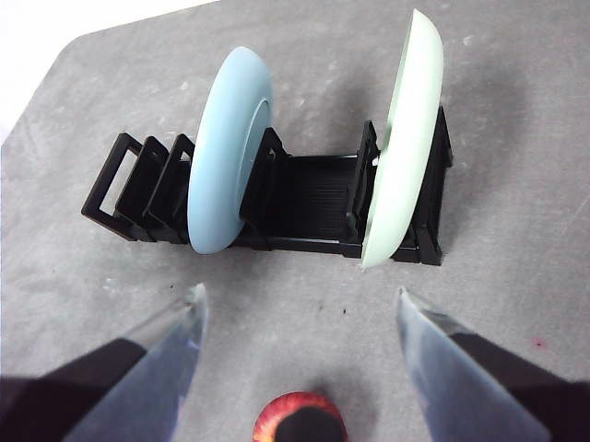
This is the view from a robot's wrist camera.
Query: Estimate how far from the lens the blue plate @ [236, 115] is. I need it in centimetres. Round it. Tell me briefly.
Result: The depth is 32 cm.
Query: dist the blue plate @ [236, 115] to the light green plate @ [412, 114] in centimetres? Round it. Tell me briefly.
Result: Roughly 14 cm in a straight line.
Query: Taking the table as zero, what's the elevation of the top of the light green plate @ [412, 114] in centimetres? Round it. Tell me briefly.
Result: Its top is 19 cm up.
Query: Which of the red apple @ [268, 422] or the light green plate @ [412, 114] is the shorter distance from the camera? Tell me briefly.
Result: It's the light green plate.
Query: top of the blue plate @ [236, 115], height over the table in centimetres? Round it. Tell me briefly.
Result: It reaches 19 cm.
